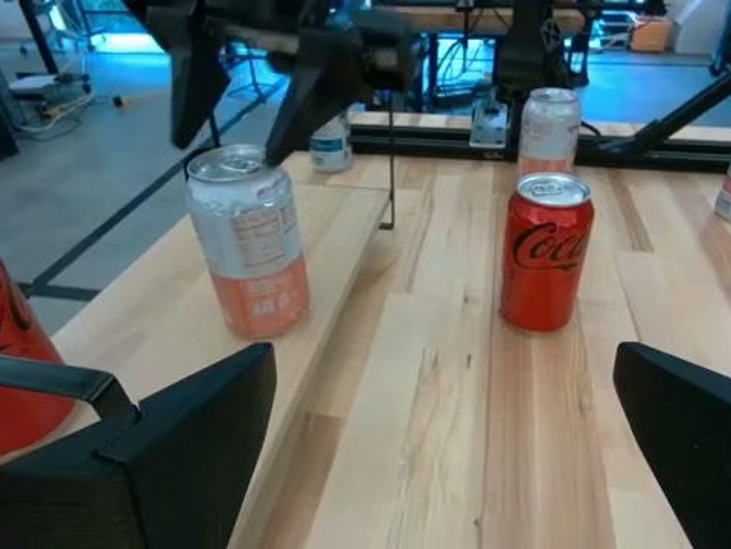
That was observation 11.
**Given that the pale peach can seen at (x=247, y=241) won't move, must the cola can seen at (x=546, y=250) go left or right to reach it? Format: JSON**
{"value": "left"}

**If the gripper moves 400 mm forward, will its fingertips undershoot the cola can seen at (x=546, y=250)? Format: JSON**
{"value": false}

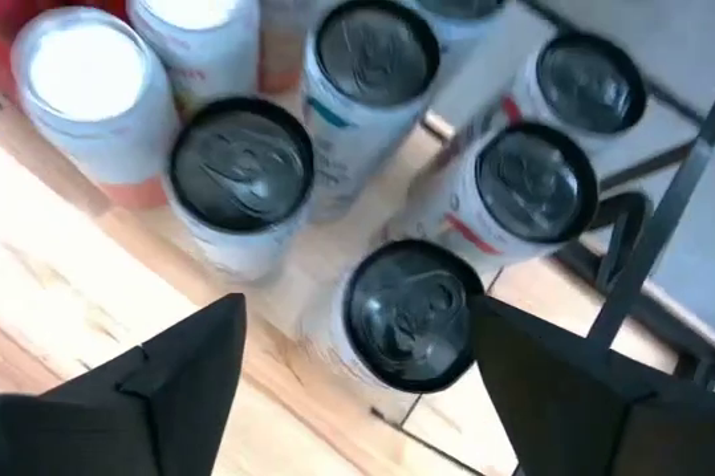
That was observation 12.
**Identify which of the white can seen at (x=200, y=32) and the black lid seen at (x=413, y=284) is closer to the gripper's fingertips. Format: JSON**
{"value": "black lid"}

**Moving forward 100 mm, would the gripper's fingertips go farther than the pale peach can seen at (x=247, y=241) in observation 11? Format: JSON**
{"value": false}

